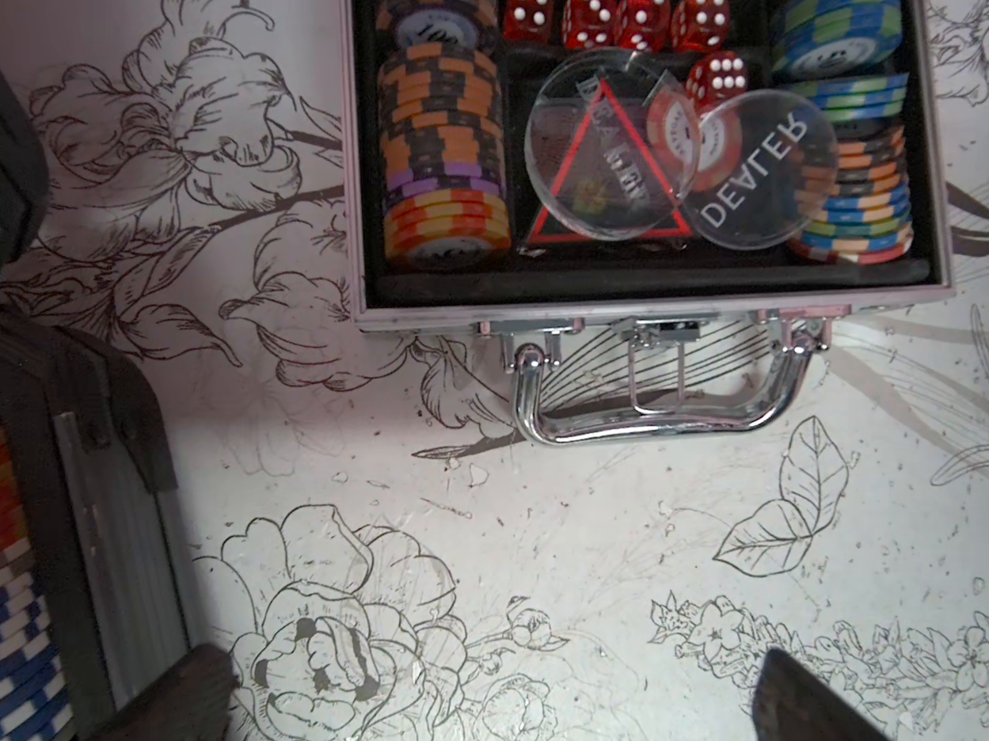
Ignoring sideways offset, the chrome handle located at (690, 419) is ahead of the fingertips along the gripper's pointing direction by 0.11 meters.
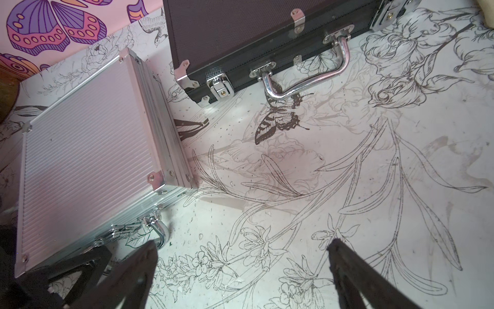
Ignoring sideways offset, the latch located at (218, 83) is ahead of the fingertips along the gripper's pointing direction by 0.17 meters.
